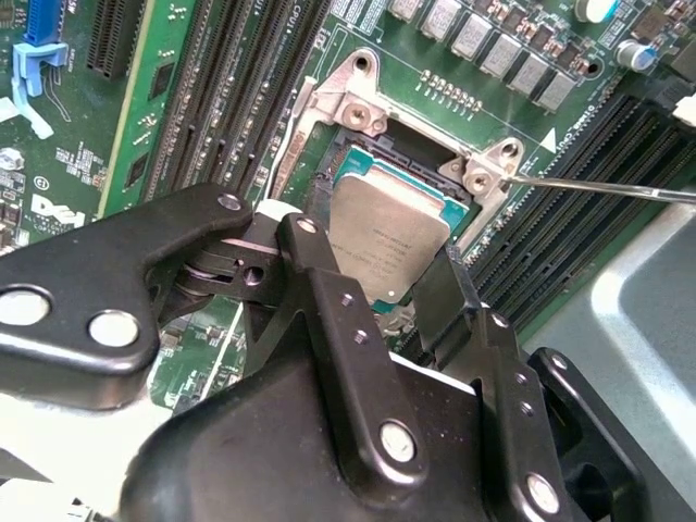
Q1. Is pixel (295, 301) nearer to the camera than pixel (658, 344), or the other way round?
A1. Pixel (295, 301).

Q2. Is pixel (154, 133) nearer the camera than pixel (218, 289) is? True or false?
A2. False.

Q3. Hey, which is nearer the camera, pixel (101, 227) or pixel (669, 25)?
A3. Pixel (101, 227).

